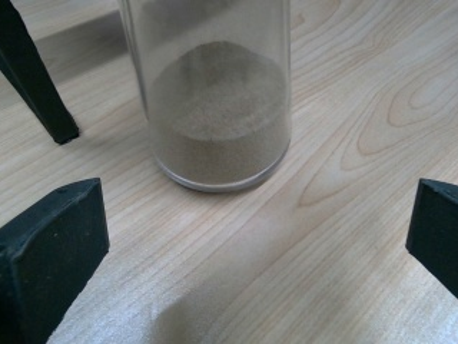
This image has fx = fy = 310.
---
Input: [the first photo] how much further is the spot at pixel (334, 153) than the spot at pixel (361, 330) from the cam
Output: 7.2cm.
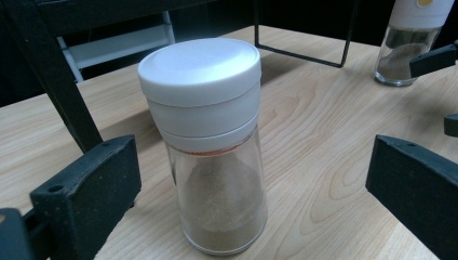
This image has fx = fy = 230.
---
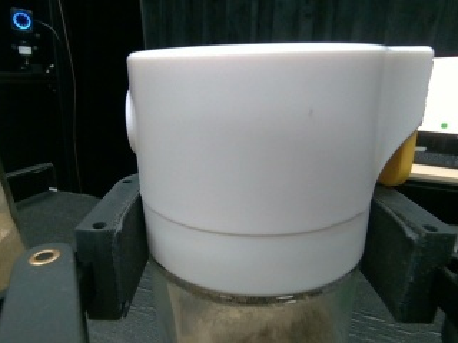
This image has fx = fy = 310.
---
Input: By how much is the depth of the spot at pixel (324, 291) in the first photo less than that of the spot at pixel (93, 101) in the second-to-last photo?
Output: 22.5cm.
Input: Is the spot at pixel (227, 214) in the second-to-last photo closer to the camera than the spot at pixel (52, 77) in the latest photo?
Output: Yep.
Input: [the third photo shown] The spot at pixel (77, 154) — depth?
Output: 137.4cm.
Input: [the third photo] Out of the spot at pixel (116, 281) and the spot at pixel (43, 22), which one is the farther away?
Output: The spot at pixel (43, 22).
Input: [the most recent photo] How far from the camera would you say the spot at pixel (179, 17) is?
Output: 205.4cm.
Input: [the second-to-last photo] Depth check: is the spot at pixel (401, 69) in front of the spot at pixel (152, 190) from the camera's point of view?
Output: Nope.
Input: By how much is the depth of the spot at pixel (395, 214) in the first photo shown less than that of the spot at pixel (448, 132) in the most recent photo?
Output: 142.0cm.
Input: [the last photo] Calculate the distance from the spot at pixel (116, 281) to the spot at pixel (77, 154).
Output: 146.2cm.
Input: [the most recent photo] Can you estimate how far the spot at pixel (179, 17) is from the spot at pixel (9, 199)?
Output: 217.4cm.
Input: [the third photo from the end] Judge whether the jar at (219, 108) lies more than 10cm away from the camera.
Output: Yep.
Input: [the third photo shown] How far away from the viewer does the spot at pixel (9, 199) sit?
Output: 15.7cm.
